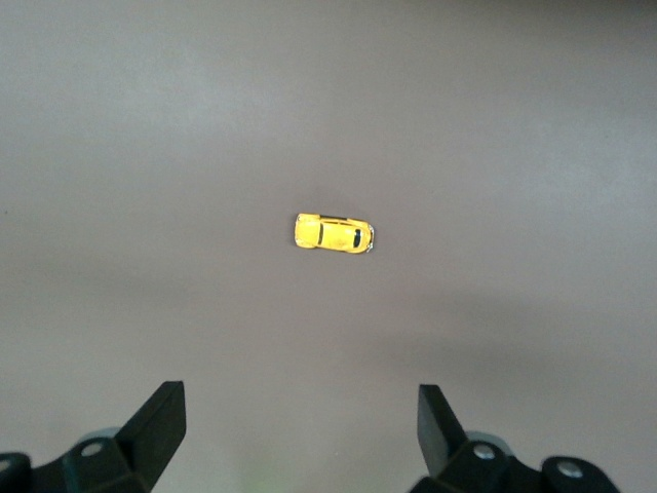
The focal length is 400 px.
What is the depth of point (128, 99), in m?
0.548
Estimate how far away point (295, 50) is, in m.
0.530
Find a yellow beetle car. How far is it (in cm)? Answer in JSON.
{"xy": [347, 235], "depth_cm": 53.7}
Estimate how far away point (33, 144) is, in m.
0.564
